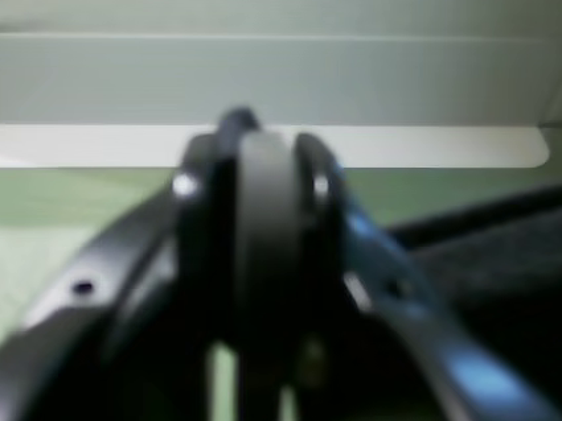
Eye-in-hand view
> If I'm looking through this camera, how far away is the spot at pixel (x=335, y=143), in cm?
67.1
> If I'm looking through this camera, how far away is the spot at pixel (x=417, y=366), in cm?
7.4
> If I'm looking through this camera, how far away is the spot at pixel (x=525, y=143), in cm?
68.6
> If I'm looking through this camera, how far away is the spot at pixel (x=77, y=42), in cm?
59.8
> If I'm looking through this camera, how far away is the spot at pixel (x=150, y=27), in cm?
59.4
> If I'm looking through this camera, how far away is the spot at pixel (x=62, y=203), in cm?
60.3
